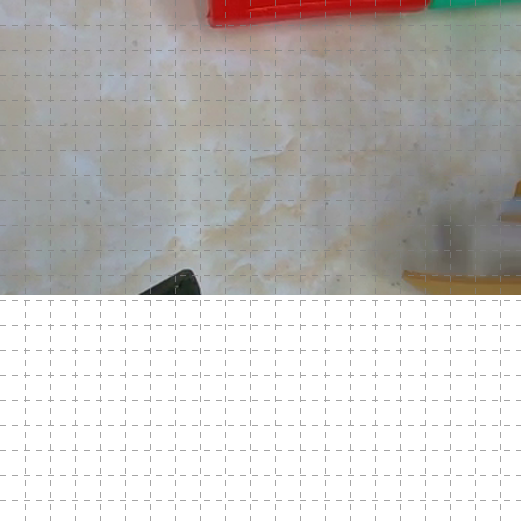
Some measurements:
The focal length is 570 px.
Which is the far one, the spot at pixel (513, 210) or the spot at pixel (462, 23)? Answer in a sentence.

When the spot at pixel (513, 210) and the spot at pixel (462, 23) are compared by camera distance, the farther is the spot at pixel (462, 23).

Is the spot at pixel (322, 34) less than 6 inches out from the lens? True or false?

False

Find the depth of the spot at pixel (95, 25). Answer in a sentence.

Relative to the camera, the spot at pixel (95, 25) sits at a depth of 11.6 inches.

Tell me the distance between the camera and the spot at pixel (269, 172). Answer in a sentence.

The spot at pixel (269, 172) is at a depth of 11.8 inches.

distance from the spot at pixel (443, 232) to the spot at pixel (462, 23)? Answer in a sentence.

Measured point to point, the spot at pixel (443, 232) and the spot at pixel (462, 23) are 5.3 inches apart.

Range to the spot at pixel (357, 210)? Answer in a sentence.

The spot at pixel (357, 210) is at a depth of 12.0 inches.

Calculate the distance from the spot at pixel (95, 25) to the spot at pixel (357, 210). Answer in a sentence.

The real-world distance between the spot at pixel (95, 25) and the spot at pixel (357, 210) is approximately 6.2 inches.

